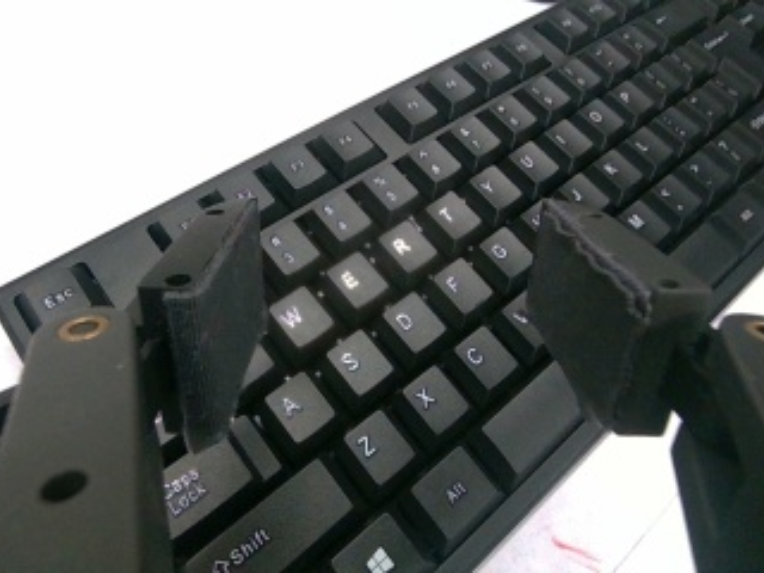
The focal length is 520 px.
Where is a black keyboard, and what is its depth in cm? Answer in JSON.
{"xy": [667, 113], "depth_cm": 19.0}
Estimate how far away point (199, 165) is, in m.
0.180
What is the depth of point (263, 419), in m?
0.126
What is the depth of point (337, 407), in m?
0.131
